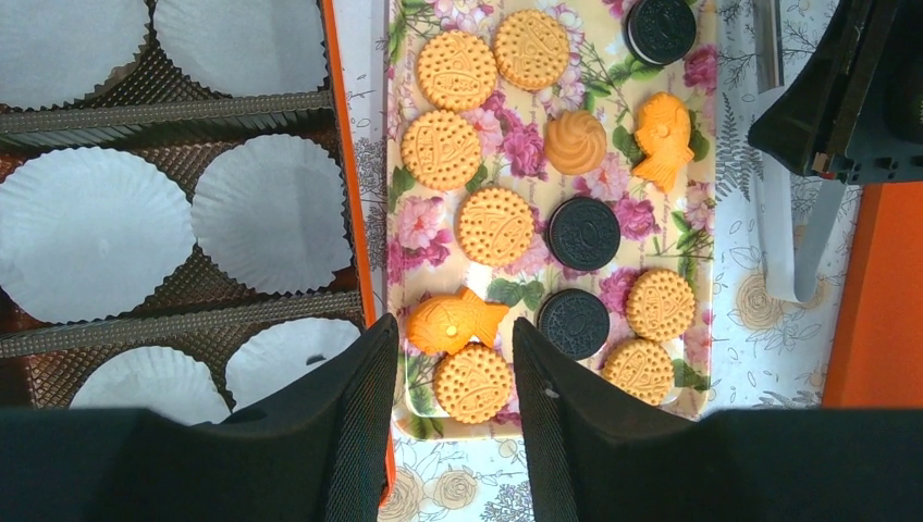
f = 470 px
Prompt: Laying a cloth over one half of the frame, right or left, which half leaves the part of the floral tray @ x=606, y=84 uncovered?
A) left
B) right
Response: A

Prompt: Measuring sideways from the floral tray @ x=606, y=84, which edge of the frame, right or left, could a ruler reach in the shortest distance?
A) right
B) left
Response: A

